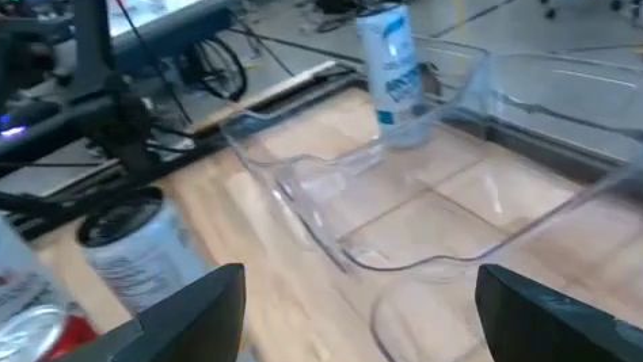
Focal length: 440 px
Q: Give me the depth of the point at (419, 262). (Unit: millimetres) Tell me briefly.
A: The distance from the camera to the point at (419, 262) is 371 millimetres.
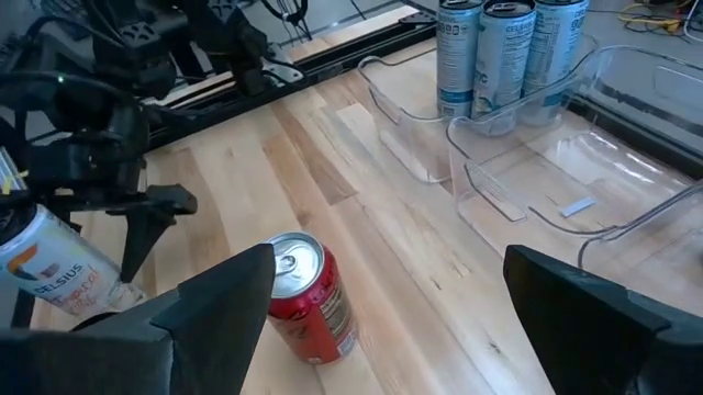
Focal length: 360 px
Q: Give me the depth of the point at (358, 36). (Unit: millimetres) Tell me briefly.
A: The distance from the camera to the point at (358, 36) is 778 millimetres.
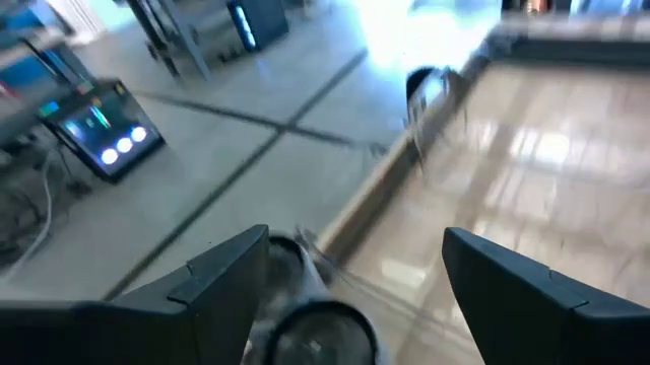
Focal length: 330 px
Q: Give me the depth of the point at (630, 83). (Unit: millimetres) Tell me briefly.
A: The distance from the camera to the point at (630, 83) is 444 millimetres.
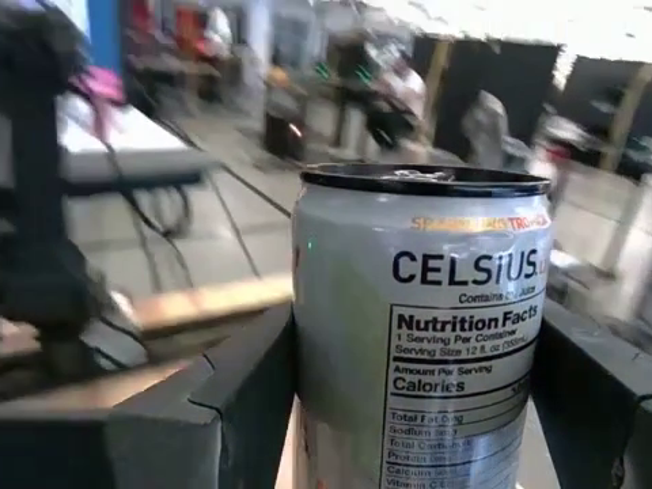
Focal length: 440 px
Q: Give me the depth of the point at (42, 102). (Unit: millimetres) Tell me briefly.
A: The distance from the camera to the point at (42, 102) is 419 millimetres.
